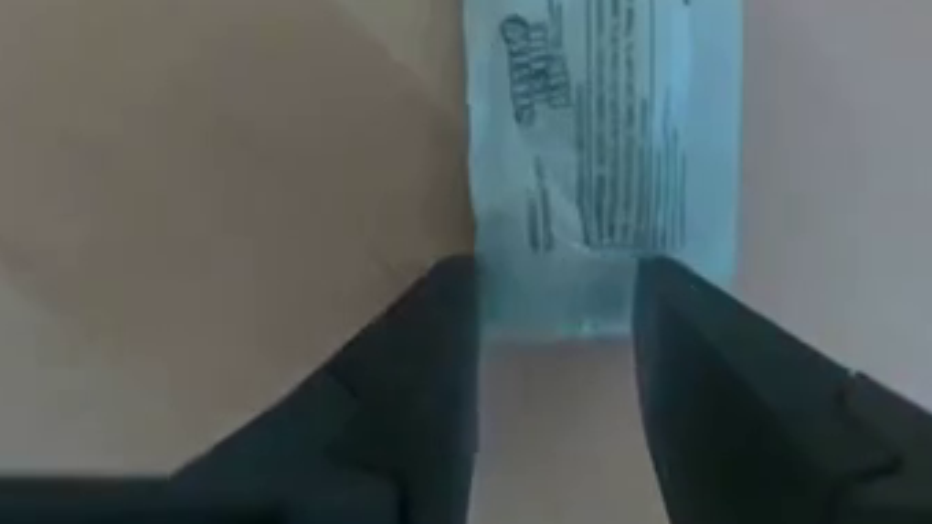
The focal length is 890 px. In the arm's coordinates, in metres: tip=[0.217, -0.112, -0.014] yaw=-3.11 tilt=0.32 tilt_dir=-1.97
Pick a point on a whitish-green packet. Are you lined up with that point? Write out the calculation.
Whitish-green packet: at (598, 78)
Where the gripper would land: (558, 309)
Error right in the picture ≈ 0.003 m
Error up in the picture ≈ 0.028 m
Picture right, in the arm's axes = (cos(yaw), sin(yaw)) = (cos(-3.11), sin(-3.11)) = (-1.000, -0.032)
Picture up, in the arm's axes = (-sin(yaw), cos(yaw)) = (0.032, -1.000)
Move = error right × picture right + error up × picture up = 0.003 × (-1.000, -0.032) + 0.028 × (0.032, -1.000) = (-0.002, -0.028) m
Target = tip + move = (0.217, -0.112) + (-0.002, -0.028) = (0.215, -0.140) m
Distance to move = √((-0.002)² + (-0.028)²) = 0.028 m
Lined up (within 0.02 m)? 0.028 ≥ 0.02, so no
